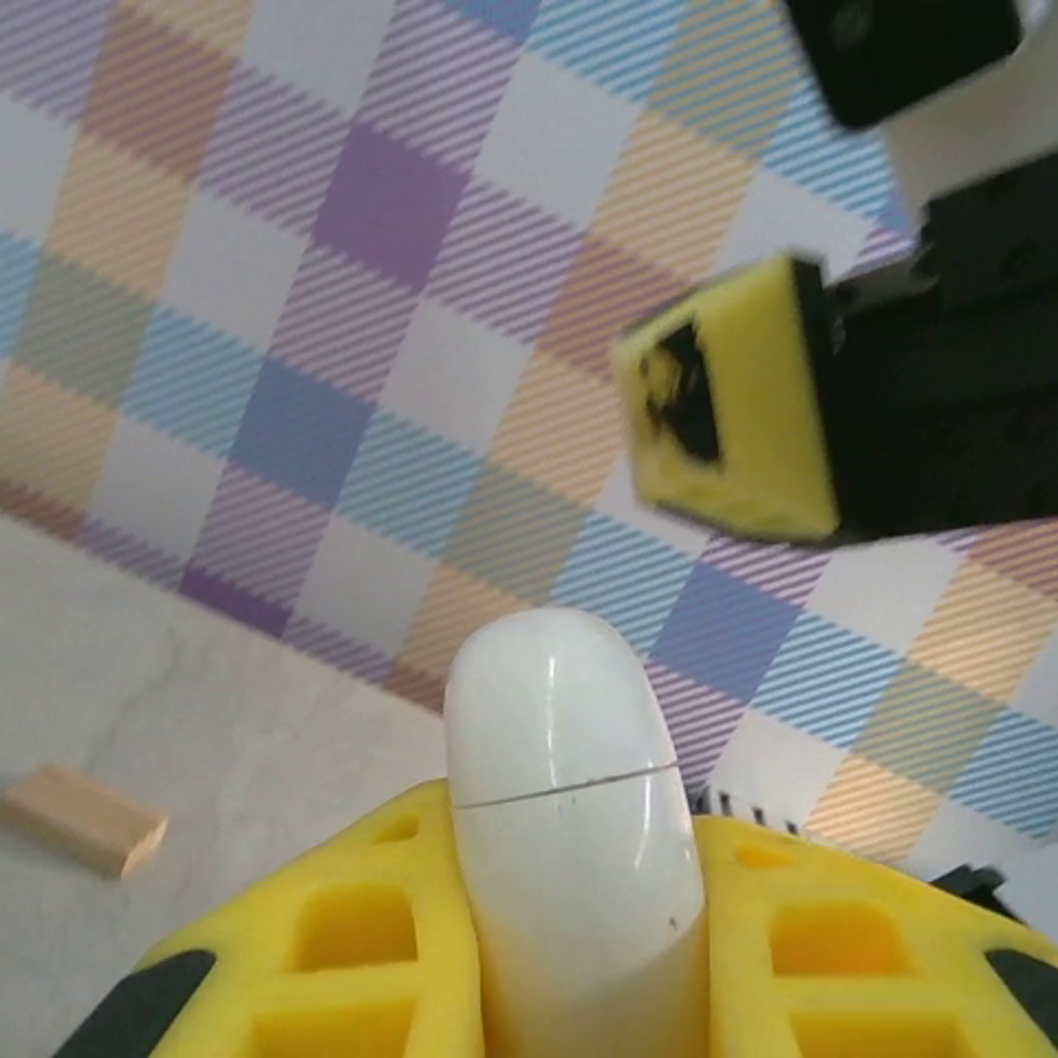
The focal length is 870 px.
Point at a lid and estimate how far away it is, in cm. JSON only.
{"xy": [552, 706], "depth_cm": 7.2}
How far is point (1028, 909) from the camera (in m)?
0.343
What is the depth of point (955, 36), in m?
0.161
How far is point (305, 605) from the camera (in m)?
0.669
